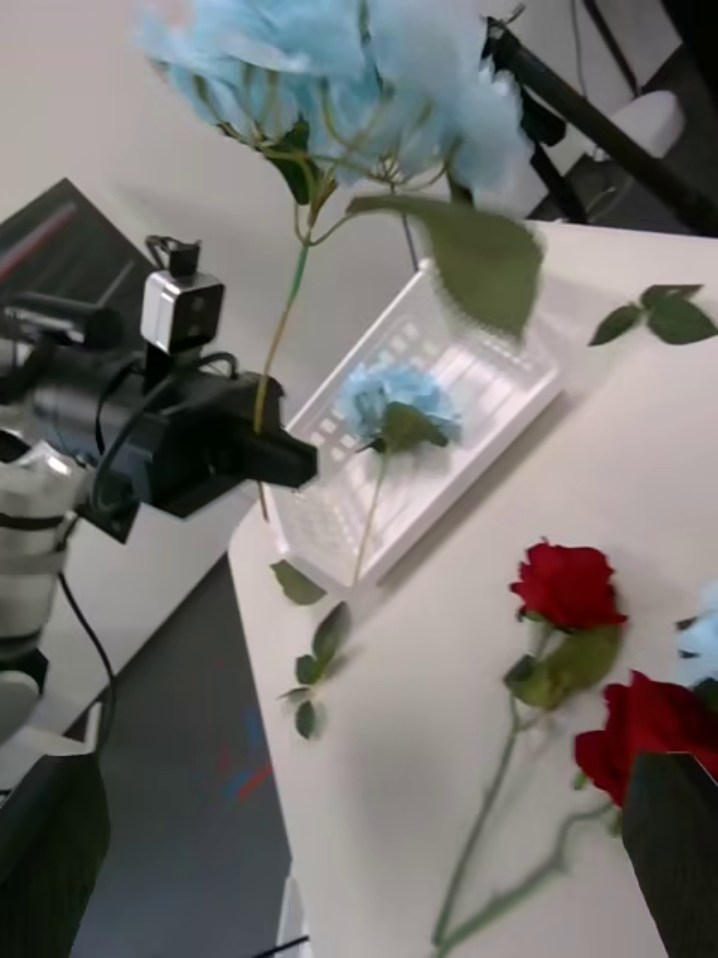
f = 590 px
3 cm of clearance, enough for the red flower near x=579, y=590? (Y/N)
N

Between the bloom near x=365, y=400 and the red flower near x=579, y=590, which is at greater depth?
the bloom

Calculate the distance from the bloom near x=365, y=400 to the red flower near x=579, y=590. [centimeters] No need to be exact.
38 cm

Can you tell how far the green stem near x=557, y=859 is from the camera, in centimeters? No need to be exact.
39 cm

